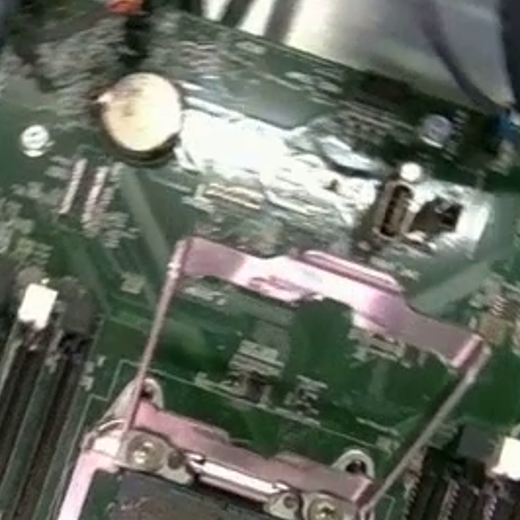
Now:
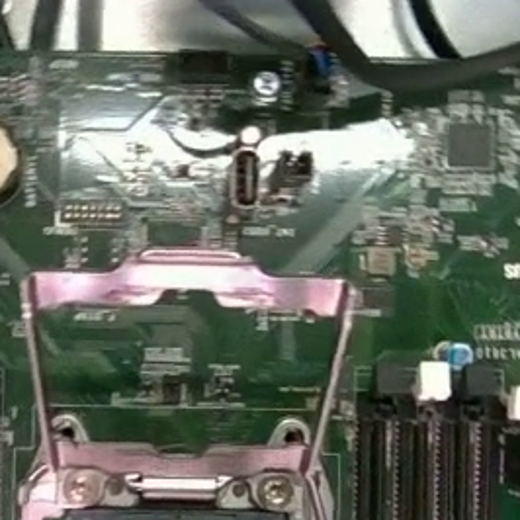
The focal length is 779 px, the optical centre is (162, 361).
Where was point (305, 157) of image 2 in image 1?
[455, 209]
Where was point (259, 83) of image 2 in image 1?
[429, 124]
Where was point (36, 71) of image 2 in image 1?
[222, 45]
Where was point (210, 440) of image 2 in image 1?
[277, 446]
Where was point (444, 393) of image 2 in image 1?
[518, 473]
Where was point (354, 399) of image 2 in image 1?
[425, 452]
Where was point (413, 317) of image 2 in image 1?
[504, 392]
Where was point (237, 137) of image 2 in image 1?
[395, 170]
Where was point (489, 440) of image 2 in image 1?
out of view
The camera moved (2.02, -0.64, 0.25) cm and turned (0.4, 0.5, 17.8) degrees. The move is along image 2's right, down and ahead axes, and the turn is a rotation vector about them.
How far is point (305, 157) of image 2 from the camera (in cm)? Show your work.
In image 1: (455, 209)
Lens distortion: small
Corrected for the turn = (455, 209) rotated by (-0.4, -0.5, -17.8) degrees = (388, 134)
Parallax in x = 388 − 305 = 83 px
Pixels from centre = 388 − 162 = 226 px
Depth = (focal length × move right − pixels from centre × move ahead) ÷ parallax = (779 × 2.02 − 226 × 0.25) ÷ 83 = (1573.58 − 56.5) ÷ 83 = 1517.08 ÷ 83 = 18.3 cm
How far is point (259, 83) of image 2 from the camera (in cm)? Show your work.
In image 1: (429, 124)
Lens distortion: small
Corrected for the turn = (429, 124) rotated by (-0.4, -0.5, -17.8) degrees = (337, 62)
Parallax in x = 337 − 259 = 78 px
Pixels from centre = 337 − 162 = 175 px
Depth = (focal length × move right − pixels from centre × move ahead) ÷ parallax = (779 × 2.02 − 175 × 0.25) ÷ 78 = (1573.58 − 43.75) ÷ 78 = 1529.83 ÷ 78 = 19.6 cm
